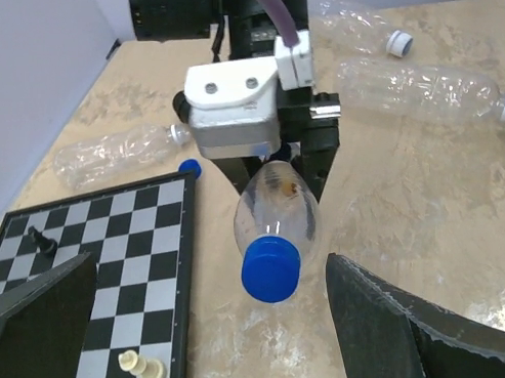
Operator: In the camera's image, would moving the blue bottle cap @ [271, 260] straight to the right head it toward the round blue plastic screw cap @ [190, 165]?
Robot: no
Operator: A laser rangefinder at the camera fires one pulse that strikes both the round blue plastic screw cap @ [190, 165] and the blue bottle cap @ [271, 260]. Does the reflection off the round blue plastic screw cap @ [190, 165] come back later?
Robot: yes
Operator: Reading the picture like a line of English text, which of the blue bottle cap @ [271, 260] or the round blue plastic screw cap @ [190, 165] would you reach last?
Robot: the blue bottle cap
Operator: Treating the image as a 2D array with row 0 at the bottom, is the blue bottle cap @ [271, 260] in a higher-numbered row than the round blue plastic screw cap @ [190, 165]?
Robot: no
Operator: Suppose a cable pulls the round blue plastic screw cap @ [190, 165] and the blue bottle cap @ [271, 260] toward the lens at the same speed. Does the blue bottle cap @ [271, 260] arrive first?
Robot: yes
